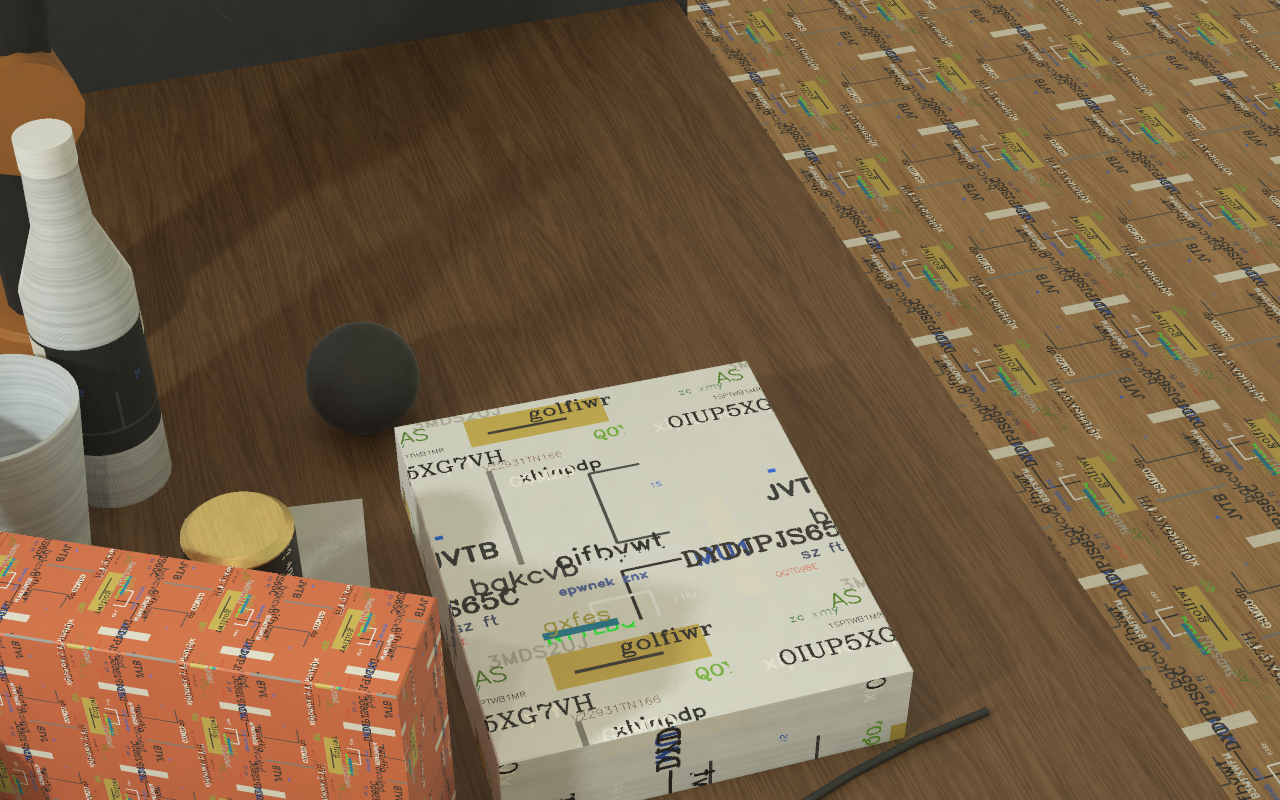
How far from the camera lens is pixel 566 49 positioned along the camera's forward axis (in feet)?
4.965

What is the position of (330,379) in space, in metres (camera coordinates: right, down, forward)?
(-0.177, -0.012, 1.126)

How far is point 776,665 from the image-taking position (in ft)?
3.149

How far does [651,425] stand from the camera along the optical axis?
3.598 feet

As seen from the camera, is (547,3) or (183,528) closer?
(183,528)

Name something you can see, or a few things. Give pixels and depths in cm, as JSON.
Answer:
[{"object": "box", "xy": [645, 591], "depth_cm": 99.8}]

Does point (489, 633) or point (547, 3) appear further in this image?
point (547, 3)

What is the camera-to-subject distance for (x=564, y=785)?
3.071ft

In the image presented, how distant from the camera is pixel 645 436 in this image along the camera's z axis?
1.090 meters

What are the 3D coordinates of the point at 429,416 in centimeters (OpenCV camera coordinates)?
(-12.7, 1.0, 118.2)

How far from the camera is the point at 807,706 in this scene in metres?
0.952

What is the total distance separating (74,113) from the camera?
111.3 cm

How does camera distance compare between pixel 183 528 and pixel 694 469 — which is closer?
pixel 183 528

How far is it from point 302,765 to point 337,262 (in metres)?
0.515

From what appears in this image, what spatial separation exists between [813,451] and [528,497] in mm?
195

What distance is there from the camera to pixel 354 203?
1354mm

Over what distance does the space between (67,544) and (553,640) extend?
239 mm

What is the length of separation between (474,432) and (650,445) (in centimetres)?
9.8
